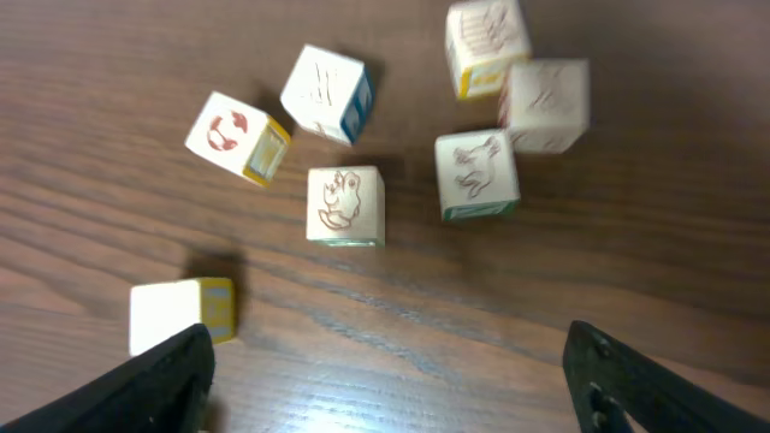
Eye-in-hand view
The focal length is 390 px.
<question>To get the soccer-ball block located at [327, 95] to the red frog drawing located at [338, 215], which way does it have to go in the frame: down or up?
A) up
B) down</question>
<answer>B) down</answer>
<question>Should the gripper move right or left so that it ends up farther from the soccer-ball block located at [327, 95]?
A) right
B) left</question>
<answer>A) right</answer>
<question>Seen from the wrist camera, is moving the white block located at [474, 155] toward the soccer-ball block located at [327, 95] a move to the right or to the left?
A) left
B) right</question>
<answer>A) left</answer>
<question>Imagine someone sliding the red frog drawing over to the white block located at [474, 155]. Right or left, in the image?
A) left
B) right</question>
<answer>B) right</answer>
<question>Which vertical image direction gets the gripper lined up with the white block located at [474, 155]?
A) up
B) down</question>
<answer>A) up</answer>
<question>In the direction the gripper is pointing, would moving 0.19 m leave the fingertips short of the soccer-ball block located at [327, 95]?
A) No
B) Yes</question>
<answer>A) No</answer>
